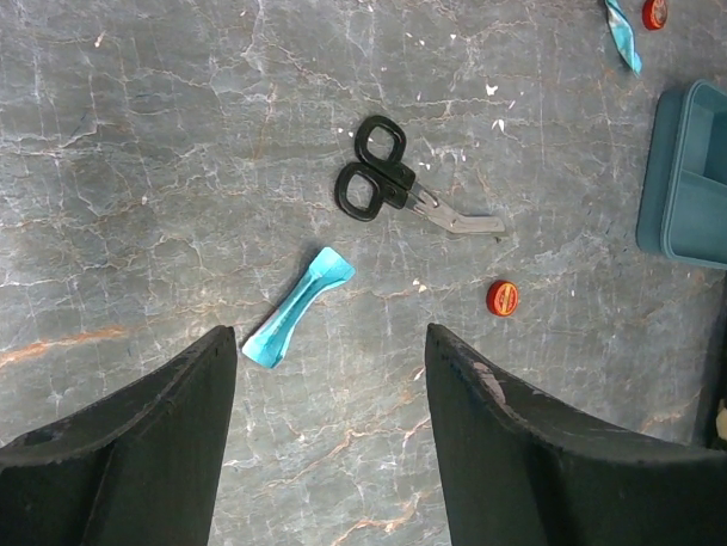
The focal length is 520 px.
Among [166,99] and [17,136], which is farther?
[166,99]

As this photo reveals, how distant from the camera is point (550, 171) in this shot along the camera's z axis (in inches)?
15.71

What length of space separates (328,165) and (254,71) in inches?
2.52

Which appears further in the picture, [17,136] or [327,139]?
[327,139]

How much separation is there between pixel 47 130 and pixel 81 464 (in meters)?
0.208

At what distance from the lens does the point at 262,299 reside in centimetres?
28.1

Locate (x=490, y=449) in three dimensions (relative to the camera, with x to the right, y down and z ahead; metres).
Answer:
(0.021, 0.029, 0.086)

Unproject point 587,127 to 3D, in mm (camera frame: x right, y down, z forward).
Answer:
(178, -116, 418)

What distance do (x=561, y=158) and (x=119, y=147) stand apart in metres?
0.318

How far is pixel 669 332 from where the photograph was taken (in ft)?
1.747

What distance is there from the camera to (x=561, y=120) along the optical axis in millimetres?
398

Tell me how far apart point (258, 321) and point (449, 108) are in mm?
183

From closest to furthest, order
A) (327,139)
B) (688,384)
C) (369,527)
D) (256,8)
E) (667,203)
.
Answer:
(256,8) < (327,139) < (369,527) < (667,203) < (688,384)

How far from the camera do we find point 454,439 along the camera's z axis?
0.109 meters

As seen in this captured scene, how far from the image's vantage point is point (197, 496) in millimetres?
102

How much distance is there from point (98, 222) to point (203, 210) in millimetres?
49

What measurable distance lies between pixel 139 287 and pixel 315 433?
13.8 centimetres

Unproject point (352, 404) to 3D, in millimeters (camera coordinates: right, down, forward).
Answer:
(-7, 82, 324)

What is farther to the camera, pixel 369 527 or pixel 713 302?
pixel 713 302

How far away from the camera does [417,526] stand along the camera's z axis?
1.216ft

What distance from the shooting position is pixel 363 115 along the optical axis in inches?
11.85

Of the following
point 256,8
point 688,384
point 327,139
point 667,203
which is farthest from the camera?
point 688,384

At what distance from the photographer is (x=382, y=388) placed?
13.23 inches
